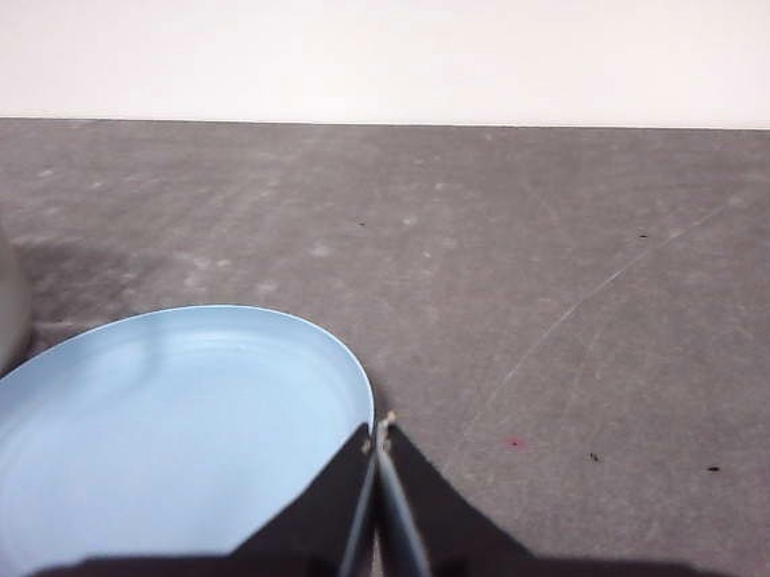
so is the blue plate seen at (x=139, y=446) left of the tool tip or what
yes
